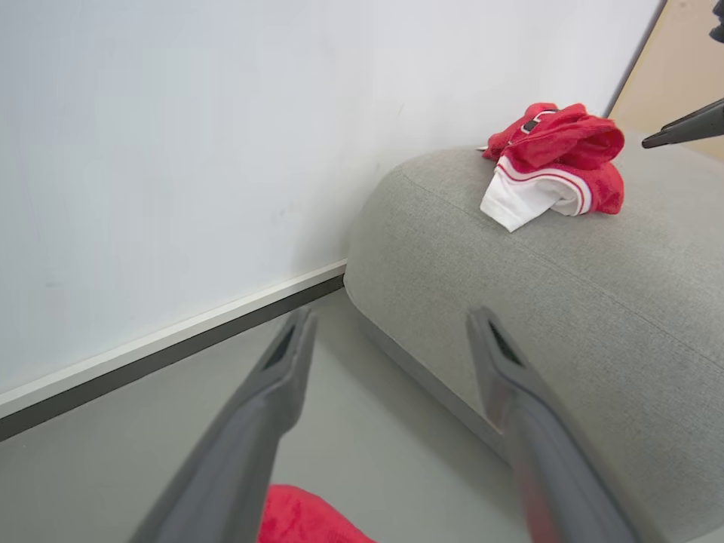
Need depth of point (x=425, y=121) from the camera. -> 69.5 cm.
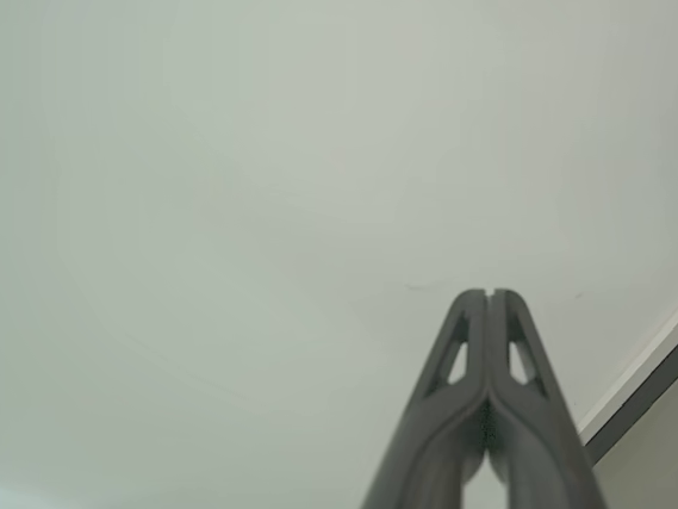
Need depth of point (x=400, y=326) from the camera. -> 72.1 cm.
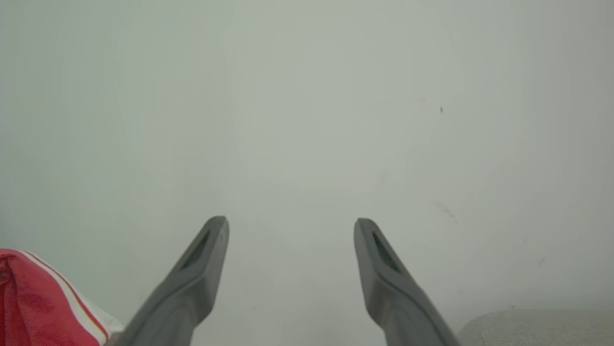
Need depth of point (x=540, y=276) from the camera. -> 53.3 cm.
